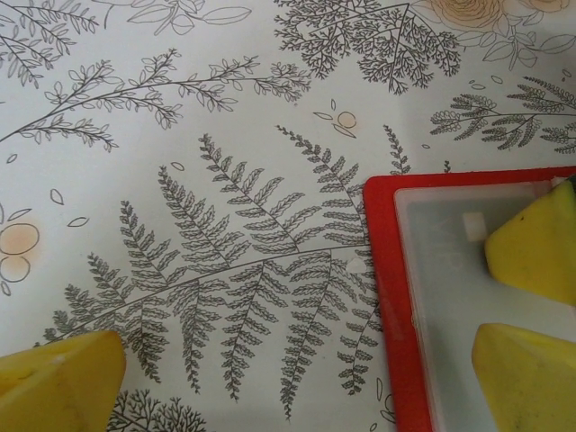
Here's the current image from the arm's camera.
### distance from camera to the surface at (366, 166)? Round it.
0.14 meters

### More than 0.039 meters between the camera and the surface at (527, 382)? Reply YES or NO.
YES

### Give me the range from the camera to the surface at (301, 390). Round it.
0.12 meters

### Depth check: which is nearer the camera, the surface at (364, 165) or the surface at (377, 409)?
The surface at (377, 409)

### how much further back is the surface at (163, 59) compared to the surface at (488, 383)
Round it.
0.05 meters

